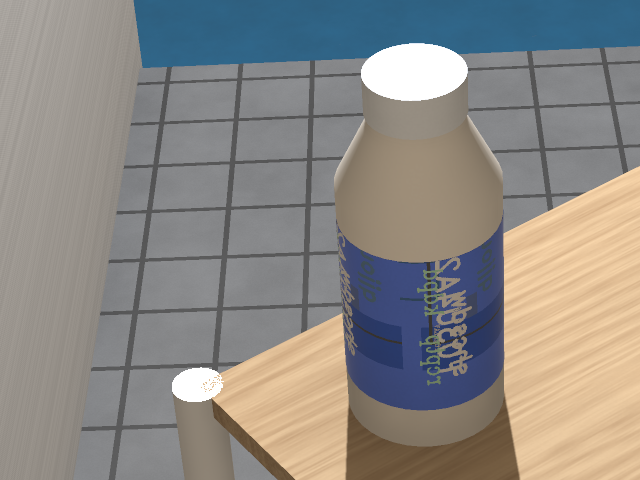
depth of the spot at pixel 309,63
I need it in mm.
~1372 mm
What's the z-distance of the bottle at 421,254 from the camera, in mm?
~563 mm
Determine the additional camera distance of the spot at pixel 255,351 over the spot at pixel 10,463. I need it in mm.
~234 mm
What depth would a depth sensor at the camera report for the spot at pixel 346,265, in mm?
~583 mm
the depth at the spot at pixel 449,243, in mm?
~562 mm
